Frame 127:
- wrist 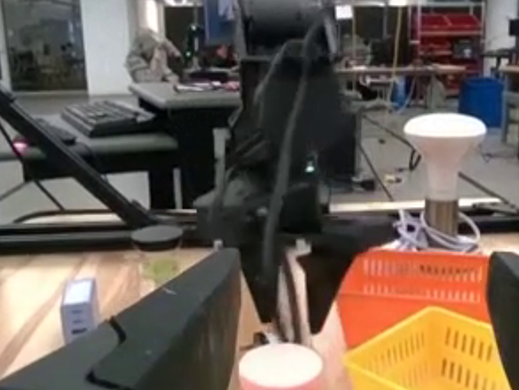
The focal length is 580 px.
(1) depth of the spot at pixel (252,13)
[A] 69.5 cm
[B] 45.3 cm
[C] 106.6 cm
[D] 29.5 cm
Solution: B
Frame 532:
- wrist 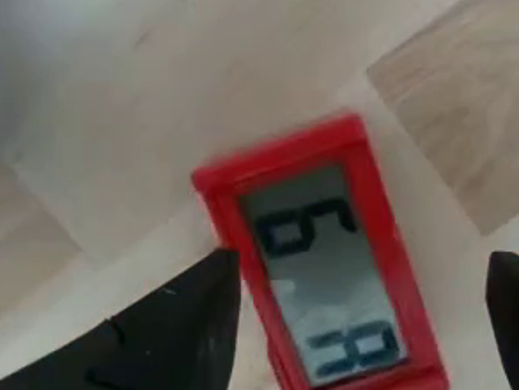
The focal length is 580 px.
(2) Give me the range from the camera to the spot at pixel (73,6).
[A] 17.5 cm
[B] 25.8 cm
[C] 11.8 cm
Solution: C
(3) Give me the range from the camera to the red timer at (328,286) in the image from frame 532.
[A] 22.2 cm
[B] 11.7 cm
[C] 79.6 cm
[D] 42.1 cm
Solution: B
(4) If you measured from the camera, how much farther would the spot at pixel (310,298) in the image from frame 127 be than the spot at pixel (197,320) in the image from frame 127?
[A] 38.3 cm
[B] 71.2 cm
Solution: A
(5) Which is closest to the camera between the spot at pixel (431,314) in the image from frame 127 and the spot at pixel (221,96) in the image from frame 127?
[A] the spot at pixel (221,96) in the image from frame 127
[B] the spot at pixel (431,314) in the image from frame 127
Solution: B
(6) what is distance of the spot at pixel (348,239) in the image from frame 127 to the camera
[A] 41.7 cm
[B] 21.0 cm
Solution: A
